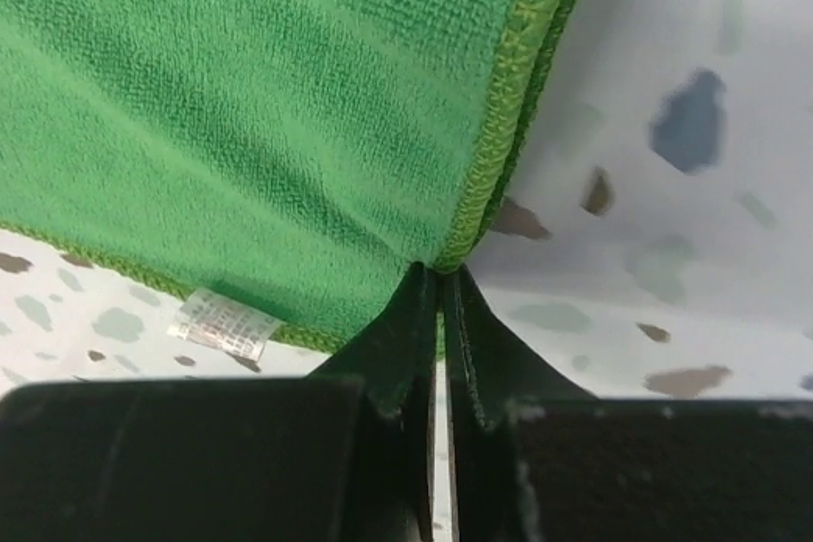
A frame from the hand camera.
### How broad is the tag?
About 0.013 m.

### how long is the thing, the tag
About 0.026 m.

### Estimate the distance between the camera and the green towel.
About 0.120 m.

